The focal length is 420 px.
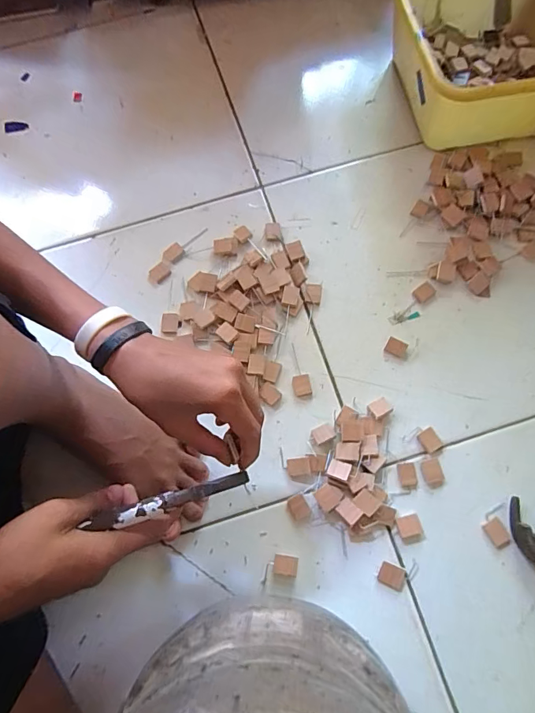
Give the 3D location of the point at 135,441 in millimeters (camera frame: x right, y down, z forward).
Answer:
(-139, 90, 440)

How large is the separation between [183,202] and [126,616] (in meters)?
0.506

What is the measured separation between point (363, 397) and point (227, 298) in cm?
20.3

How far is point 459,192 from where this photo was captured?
54.9cm

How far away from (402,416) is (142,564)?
0.330 m

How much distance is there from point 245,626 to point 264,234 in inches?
16.99

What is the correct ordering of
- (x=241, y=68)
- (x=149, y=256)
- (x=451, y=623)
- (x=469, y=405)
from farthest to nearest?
1. (x=241, y=68)
2. (x=149, y=256)
3. (x=469, y=405)
4. (x=451, y=623)

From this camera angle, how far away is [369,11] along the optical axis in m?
0.663

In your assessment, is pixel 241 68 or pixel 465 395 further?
pixel 241 68

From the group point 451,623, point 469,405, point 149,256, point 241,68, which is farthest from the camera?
point 241,68

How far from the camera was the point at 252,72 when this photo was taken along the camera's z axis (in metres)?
0.697

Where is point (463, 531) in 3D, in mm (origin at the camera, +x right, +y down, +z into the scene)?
(208, 186, 444)

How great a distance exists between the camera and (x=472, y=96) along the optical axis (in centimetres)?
45.9

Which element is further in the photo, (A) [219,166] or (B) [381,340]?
(A) [219,166]

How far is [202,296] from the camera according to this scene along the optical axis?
0.529 meters

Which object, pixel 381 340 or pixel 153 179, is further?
pixel 153 179

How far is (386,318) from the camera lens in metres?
0.518

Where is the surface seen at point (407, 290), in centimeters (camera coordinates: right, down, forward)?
(17.6, -8.2, 52.5)

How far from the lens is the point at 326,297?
53.1cm

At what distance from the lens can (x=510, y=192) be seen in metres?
0.547

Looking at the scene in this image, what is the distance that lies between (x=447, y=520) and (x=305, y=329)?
0.866 ft

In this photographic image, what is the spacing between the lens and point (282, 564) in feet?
1.441

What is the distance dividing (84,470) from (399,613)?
360 millimetres
